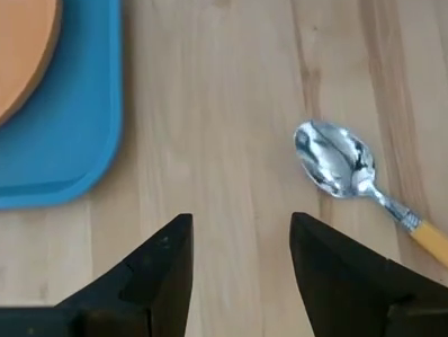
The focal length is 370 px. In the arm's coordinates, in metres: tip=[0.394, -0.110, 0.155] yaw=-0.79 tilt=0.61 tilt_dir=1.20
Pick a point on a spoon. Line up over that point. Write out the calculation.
Spoon: at (338, 161)
Going straight down, the gripper lands at: (285, 240)
Offset right in the picture ~ 0.037 m
Offset up in the picture ~ 0.050 m
Picture right, in the arm's axes = (cos(yaw), sin(yaw)) = (cos(-0.79), sin(-0.79)) = (0.704, -0.710)
Picture up, in the arm's axes = (-sin(yaw), cos(yaw)) = (0.710, 0.704)
Move = offset right * picture right + offset up * picture up = 0.037 * (0.704, -0.710) + 0.050 * (0.710, 0.704) = (0.062, 0.009) m
Target = tip + move = (0.394, -0.110) + (0.062, 0.009) = (0.456, -0.101) m
Length of the move = sqrt(0.062**2 + 0.009**2) = 0.063 m
Lined up before moving (within 0.02 m)? 0.063 >= 0.02, so no
